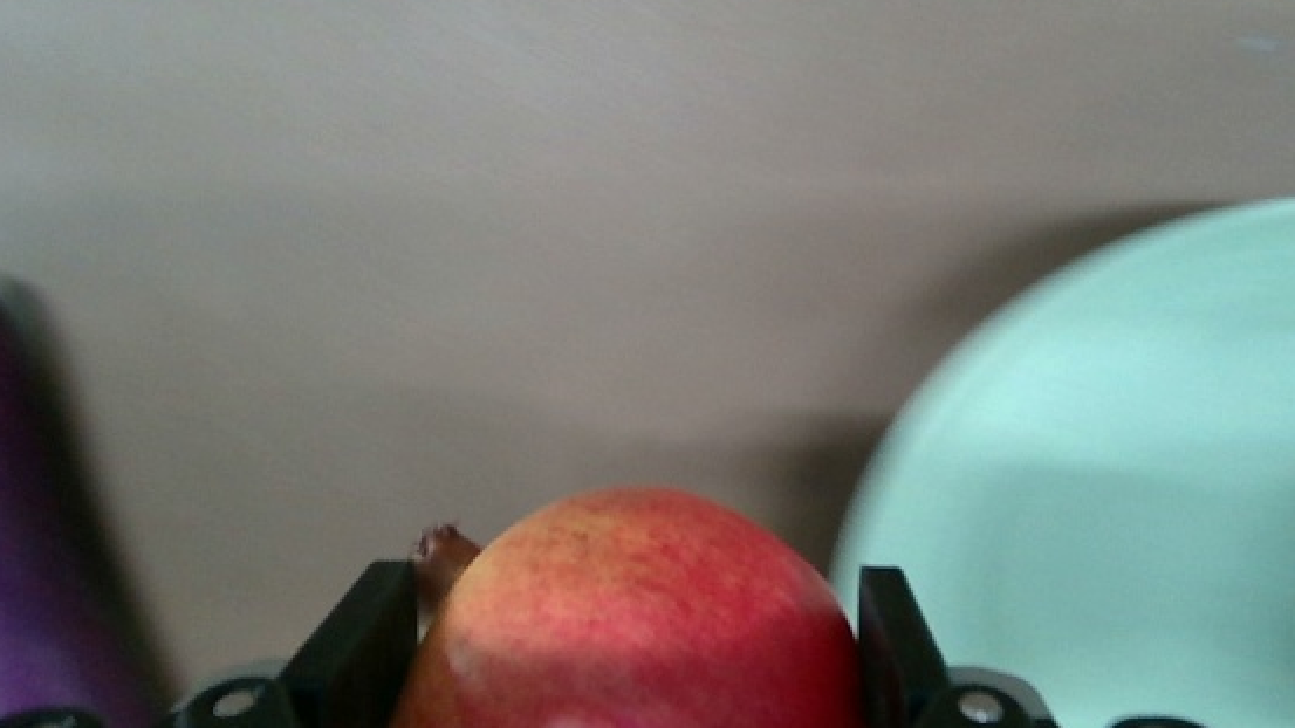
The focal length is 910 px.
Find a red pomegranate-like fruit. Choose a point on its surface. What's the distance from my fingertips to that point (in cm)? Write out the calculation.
Where the fingertips would meet: at (644, 598), depth: about 16.4 cm
Red pomegranate-like fruit: at (624, 658), depth: about 12.0 cm
Forward = object depth - fingertip depth = 12.0 - 16.4 = -4.4 cm
Right of the fingertips: about 0.0 cm
Down from the fingertips: about -0.8 cm
Distance = sqrt(forward^2 + right^2 + down^2) = sqrt((-4.4)^2 + 0.0^2 + (-0.8)^2) = 4.5 cm
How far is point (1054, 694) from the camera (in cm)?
24.4
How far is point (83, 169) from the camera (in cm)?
27.8
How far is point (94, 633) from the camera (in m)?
0.289
